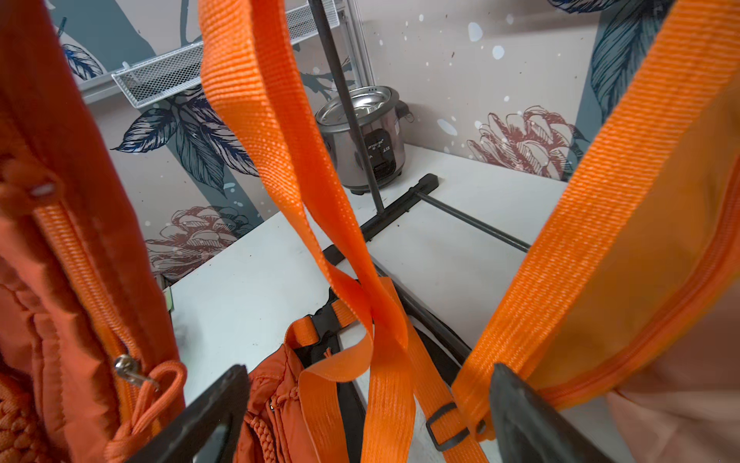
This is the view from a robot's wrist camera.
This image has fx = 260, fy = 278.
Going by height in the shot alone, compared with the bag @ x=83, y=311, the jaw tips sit lower.
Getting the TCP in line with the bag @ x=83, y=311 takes 4.5 inches left and 0.6 inches up.
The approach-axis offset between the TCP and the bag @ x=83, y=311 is 0.6 inches.
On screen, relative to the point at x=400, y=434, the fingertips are higher.
